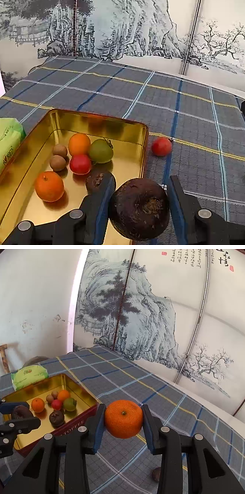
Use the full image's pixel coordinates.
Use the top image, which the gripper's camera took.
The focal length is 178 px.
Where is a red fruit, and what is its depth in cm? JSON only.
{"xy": [161, 147], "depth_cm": 28.7}
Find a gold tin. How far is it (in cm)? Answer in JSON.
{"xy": [21, 158], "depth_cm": 21.2}
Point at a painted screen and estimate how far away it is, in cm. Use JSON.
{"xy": [142, 11], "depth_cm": 57.9}
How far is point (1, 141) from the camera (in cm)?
21.2
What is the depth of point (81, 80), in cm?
48.7
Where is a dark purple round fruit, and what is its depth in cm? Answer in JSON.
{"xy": [139, 210], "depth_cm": 9.2}
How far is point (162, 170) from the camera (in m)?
0.280
